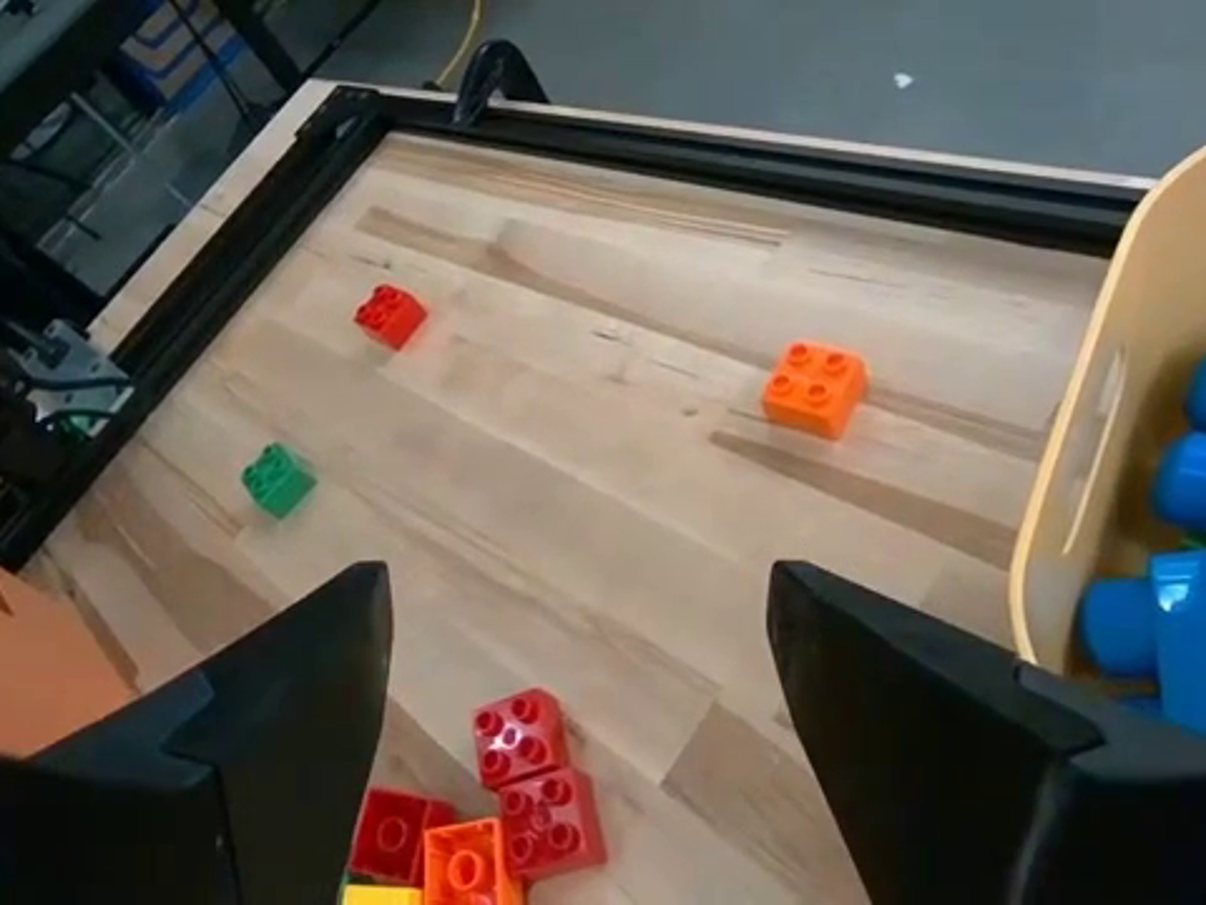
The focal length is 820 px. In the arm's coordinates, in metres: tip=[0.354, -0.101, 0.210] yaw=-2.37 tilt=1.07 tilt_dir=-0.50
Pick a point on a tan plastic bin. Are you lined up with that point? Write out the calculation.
Tan plastic bin: pixel (1204, 280)
Spot straight below the gripper: (863, 859)
Offset right in the picture ≈ 0.135 m
Offset up in the picture ≈ 0.123 m
Picture right, in the arm's axes = (cos(yaw), sin(yaw)) = (cos(-2.37), sin(-2.37)) = (-0.717, -0.697)
Picture up, in the arm's axes = (-sin(yaw), cos(yaw)) = (0.697, -0.717)
Move = offset right · picture right + offset up · picture up = 0.135 · (-0.717, -0.697) + 0.123 · (0.697, -0.717) = (-0.011, -0.182) m
New position = tip + move = (0.354, -0.101) + (-0.011, -0.182) = (0.343, -0.283) m
Distance to move = √((-0.011)² + (-0.182)²) = 0.182 m
Lined up (within 0.02 m)? 0.182 ≥ 0.02, so no
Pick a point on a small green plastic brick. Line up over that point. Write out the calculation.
Small green plastic brick: pixel (277, 478)
Spot straight below the gripper: (863, 859)
Offset right in the picture ≈ -0.267 m
Offset up in the picture ≈ 0.216 m
Picture right, in the arm's axes = (cos(yaw), sin(yaw)) = (cos(-2.37), sin(-2.37)) = (-0.717, -0.697)
Picture up, in the arm's axes = (-sin(yaw), cos(yaw)) = (0.697, -0.717)
Move = offset right · picture right + offset up · picture up = -0.267 · (-0.717, -0.697) + 0.216 · (0.697, -0.717) = (0.342, 0.031) m
New position = tip + move = (0.354, -0.101) + (0.342, 0.031) = (0.696, -0.070) m
Distance to move = √(0.342² + 0.031²) = 0.343 m
Lined up to begin with (within 0.02 m)? 0.343 ≥ 0.02, so no
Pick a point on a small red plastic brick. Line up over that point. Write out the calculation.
Small red plastic brick: pixel (523, 750)
Spot straight below the gripper: (863, 859)
Offset right in the picture ≈ -0.112 m
Offset up in the picture ≈ 0.044 m
Picture right, in the arm's axes = (cos(yaw), sin(yaw)) = (cos(-2.37), sin(-2.37)) = (-0.717, -0.697)
Picture up, in the arm's axes = (-sin(yaw), cos(yaw)) = (0.697, -0.717)
Move = offset right · picture right + offset up · picture up = -0.112 · (-0.717, -0.697) + 0.044 · (0.697, -0.717) = (0.111, 0.047) m
New position = tip + move = (0.354, -0.101) + (0.111, 0.047) = (0.465, -0.054) m
Distance to move = √(0.111² + 0.047²) = 0.121 m
Lined up to begin with (within 0.02 m)? 0.121 ≥ 0.02, so no
